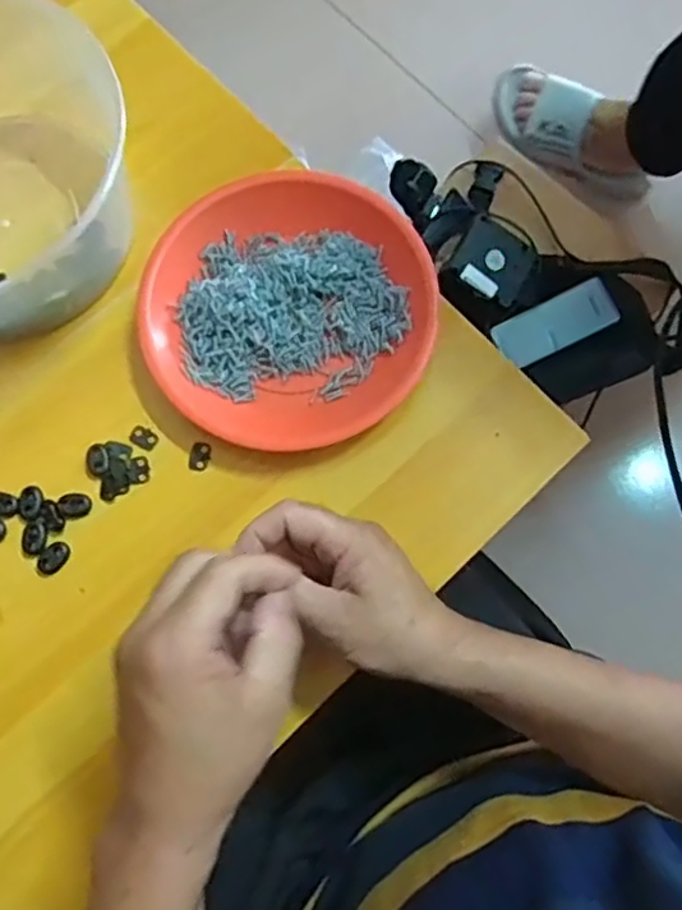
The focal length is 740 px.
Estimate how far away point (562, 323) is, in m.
0.749
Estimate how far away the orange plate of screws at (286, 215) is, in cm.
50.1
